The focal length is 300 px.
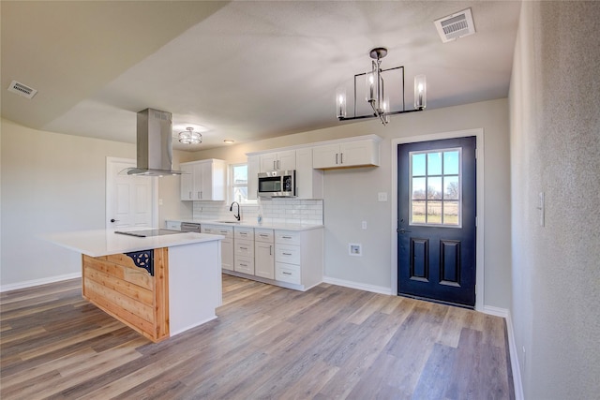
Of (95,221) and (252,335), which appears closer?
(252,335)

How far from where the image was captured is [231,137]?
5113 millimetres

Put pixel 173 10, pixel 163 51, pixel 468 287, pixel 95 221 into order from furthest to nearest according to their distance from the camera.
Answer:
pixel 95 221
pixel 468 287
pixel 163 51
pixel 173 10

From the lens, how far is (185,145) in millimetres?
5902

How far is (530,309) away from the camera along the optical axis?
158cm

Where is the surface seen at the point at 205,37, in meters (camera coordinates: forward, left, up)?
(2.04, 0.64, 1.10)

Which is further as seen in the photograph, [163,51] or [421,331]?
[421,331]

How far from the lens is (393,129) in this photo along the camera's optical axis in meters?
3.89

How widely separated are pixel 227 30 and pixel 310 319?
8.92ft

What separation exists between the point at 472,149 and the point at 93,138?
5.62 metres

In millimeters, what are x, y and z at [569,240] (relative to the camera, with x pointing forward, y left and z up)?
(825, -737, -110)

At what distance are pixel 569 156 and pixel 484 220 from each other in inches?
111

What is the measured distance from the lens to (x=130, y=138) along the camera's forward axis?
199 inches

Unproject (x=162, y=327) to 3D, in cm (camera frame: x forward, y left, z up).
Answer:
(273, 124, -115)

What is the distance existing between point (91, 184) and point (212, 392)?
4439 millimetres

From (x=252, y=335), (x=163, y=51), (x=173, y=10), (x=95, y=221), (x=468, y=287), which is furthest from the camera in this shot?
(x=95, y=221)

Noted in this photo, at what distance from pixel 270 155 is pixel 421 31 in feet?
10.3

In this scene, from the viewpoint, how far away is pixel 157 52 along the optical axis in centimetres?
226

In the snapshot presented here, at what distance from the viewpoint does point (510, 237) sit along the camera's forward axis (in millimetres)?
3150

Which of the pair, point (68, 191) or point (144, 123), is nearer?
point (144, 123)

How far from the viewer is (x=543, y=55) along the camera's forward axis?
117 centimetres

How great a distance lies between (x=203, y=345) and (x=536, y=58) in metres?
2.96

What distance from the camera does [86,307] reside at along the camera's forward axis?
11.6 feet
